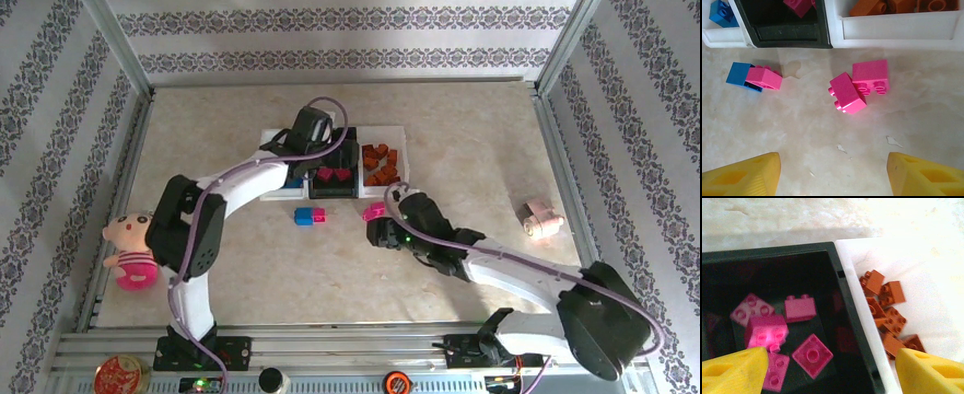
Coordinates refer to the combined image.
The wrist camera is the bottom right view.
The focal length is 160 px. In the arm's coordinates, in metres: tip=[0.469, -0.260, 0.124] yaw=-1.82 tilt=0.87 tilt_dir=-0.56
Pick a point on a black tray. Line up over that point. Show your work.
Black tray: pixel (784, 251)
Spot straight below the gripper: (803, 356)
Gap right in the image: about -0.033 m
Gap up in the image: about 0.082 m
Image right, in the arm's axes = (cos(yaw), sin(yaw)) = (cos(-1.82), sin(-1.82)) = (-0.247, -0.969)
Image up, in the arm's axes = (-sin(yaw), cos(yaw)) = (0.969, -0.247)
Move = gap right * image right + gap up * image up = -0.033 * (-0.247, -0.969) + 0.082 * (0.969, -0.247) = (0.088, 0.012) m
New position = tip + move = (0.469, -0.260) + (0.088, 0.012) = (0.557, -0.248) m
Distance to move = sqrt(0.088^2 + 0.012^2) = 0.089 m
Lined up before the move (within 0.02 m)? 0.089 >= 0.02, so no
